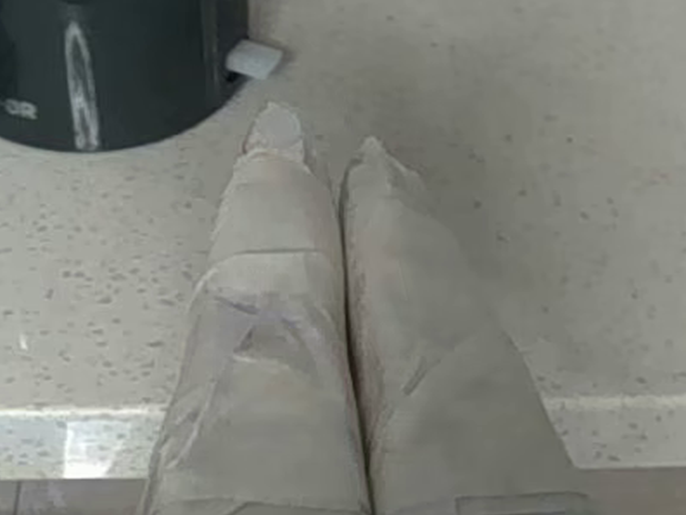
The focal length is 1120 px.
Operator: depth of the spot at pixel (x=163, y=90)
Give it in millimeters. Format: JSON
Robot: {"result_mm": 447}
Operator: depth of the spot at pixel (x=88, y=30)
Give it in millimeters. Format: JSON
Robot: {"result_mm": 420}
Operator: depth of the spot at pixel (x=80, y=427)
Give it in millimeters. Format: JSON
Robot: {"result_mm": 358}
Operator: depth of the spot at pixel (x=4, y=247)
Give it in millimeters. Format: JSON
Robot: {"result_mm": 408}
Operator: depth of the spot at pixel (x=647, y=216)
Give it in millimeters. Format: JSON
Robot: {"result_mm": 453}
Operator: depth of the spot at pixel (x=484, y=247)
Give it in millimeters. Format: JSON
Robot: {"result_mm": 432}
